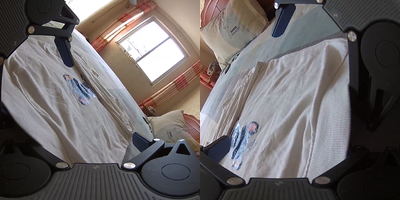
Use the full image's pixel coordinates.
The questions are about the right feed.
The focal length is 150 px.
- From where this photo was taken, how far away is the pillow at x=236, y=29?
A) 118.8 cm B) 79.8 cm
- B) 79.8 cm
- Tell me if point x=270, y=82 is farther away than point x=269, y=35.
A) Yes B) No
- B) No
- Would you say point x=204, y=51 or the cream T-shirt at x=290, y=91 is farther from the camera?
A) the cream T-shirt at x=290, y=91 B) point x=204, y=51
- B) point x=204, y=51
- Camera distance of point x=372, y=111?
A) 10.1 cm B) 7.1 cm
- A) 10.1 cm
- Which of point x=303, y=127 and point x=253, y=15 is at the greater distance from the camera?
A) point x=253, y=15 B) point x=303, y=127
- A) point x=253, y=15
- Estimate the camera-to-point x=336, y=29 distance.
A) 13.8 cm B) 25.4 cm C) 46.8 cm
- B) 25.4 cm
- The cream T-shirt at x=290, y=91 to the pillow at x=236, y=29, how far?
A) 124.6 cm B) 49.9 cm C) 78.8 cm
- C) 78.8 cm
